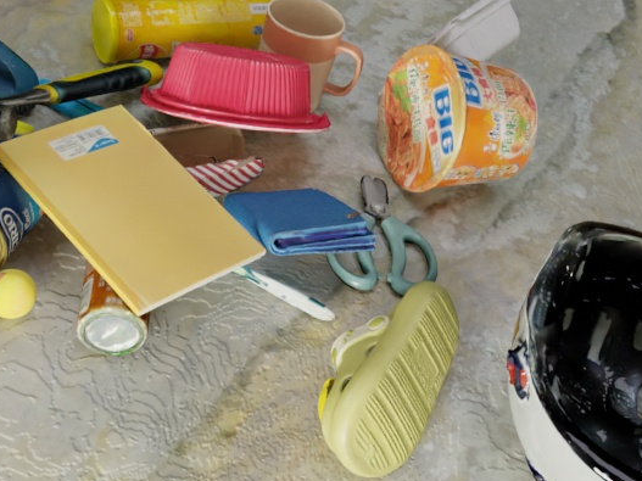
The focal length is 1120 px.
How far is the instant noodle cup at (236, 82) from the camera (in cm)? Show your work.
Opposite edges: (141, 94), (331, 123)
Real span ≈ 19.1 cm
Span in pixels = √((331 − 141)² + (123 − 94)²) = 192 px
Distance = focal length × real span / span in pixels = 1120 × 19.1 / 192 = 111.4 cm
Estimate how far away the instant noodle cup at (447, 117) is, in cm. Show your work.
Opposite edges: (378, 117), (536, 117)
Real span ≈ 16.5 cm
Span in pixels = 536 − 378 = 158 px
Distance = focal length × real span / span in pixels = 1120 × 16.5 / 158 = 117.0 cm
